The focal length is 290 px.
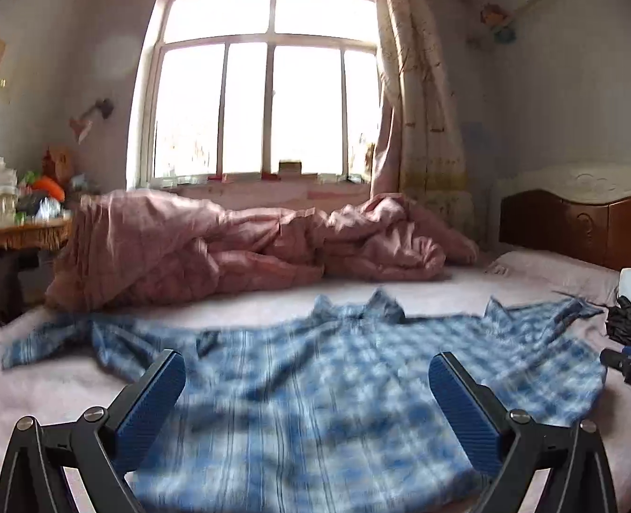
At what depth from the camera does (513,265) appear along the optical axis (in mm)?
990

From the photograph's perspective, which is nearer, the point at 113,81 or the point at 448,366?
the point at 448,366

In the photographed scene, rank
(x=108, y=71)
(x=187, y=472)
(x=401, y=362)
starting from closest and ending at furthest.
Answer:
1. (x=187, y=472)
2. (x=401, y=362)
3. (x=108, y=71)

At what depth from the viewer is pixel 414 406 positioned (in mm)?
283

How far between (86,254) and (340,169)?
4.740 feet

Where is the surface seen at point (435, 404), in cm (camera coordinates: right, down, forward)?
(13.7, 16.5, 27.6)

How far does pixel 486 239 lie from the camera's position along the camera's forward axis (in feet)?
5.446

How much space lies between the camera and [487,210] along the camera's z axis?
1.655 metres

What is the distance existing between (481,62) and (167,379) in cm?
240.0

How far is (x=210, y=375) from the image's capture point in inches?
13.76

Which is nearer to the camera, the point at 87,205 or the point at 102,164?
the point at 87,205

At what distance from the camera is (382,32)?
1.314m

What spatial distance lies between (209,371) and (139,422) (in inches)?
13.02

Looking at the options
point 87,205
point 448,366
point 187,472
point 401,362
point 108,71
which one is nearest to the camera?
point 448,366

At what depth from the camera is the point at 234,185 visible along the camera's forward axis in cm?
144.5

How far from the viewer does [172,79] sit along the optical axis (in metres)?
1.438

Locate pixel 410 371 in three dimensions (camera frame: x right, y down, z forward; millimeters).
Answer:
(140, 167, 385)

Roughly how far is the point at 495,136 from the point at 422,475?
2077 millimetres

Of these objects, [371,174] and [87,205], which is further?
[371,174]

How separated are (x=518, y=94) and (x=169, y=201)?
1985 mm

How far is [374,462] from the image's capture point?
0.707 ft

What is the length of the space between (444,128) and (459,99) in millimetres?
442

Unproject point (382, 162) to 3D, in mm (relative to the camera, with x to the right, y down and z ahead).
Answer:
(342, -481, 1403)
